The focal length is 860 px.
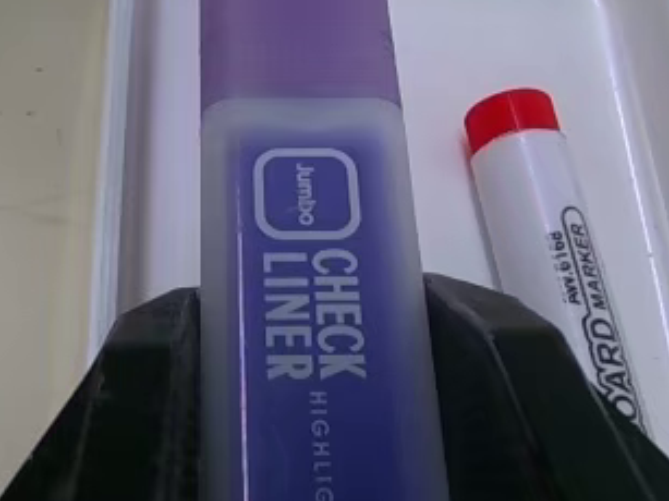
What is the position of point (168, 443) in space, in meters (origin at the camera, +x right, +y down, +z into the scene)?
(-0.014, 0.016, 0.070)

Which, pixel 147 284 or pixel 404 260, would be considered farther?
pixel 147 284

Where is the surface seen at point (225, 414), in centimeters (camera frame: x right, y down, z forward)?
(-1.0, 1.6, 8.2)

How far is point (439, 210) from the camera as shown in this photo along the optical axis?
0.135m

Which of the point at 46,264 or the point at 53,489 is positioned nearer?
the point at 53,489

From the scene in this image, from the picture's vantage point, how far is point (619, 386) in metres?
0.125

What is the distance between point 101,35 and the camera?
131mm

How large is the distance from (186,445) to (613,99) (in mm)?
105

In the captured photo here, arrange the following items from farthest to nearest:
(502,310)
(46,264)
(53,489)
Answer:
(46,264)
(502,310)
(53,489)

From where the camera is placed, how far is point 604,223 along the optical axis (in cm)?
14.2

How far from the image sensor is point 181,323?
86mm

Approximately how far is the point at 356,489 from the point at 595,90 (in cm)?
9.5

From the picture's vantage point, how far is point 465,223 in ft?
0.444

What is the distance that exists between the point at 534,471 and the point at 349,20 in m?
0.061

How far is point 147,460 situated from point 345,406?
0.85 inches

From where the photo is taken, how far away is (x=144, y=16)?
0.133m

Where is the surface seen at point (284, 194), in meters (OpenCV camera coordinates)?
(-0.005, -0.006, 0.090)

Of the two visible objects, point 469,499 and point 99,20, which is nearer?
point 469,499

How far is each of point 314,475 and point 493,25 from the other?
96 millimetres

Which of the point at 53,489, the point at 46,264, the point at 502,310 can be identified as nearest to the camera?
the point at 53,489

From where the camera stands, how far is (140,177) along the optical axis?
0.123m

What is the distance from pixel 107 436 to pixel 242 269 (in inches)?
0.94

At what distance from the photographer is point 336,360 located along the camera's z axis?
0.276 feet
